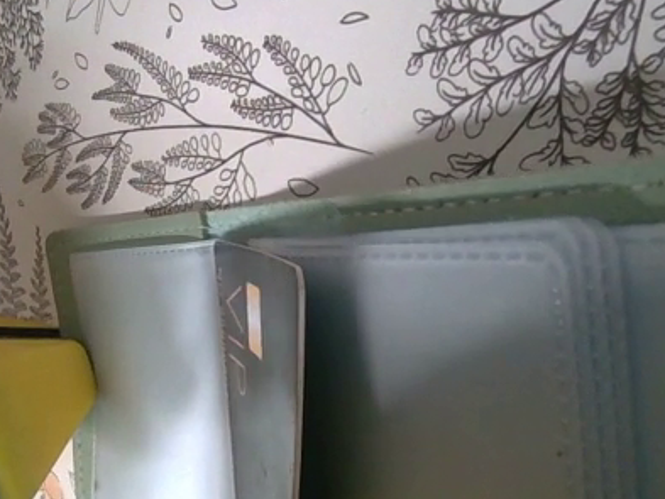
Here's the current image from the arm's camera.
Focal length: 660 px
Q: How much distance separates the camera from the dark grey card seen at (263,401)? Give it in centimetres. Just the number.
A: 10.6
Q: the camera and the point at (217,462) less than 7 cm apart?
A: No.
Q: Now find how far the dark grey card seen at (263,401) is from the point at (486,339). Give it in centimetres. Just the number.
A: 4.1
Q: The point at (486,339) or the point at (229,374): which one is nearer the camera?
A: point at (486,339)
Q: Depth to the point at (104,330), please. Give it in centimetres. Just the number.
A: 14.9
Q: Depth to the point at (640,205), please. Give it in centimetres. Just the number.
A: 7.6
Q: hey which is further back, the point at (22,158) or the point at (386,471)
A: point at (22,158)
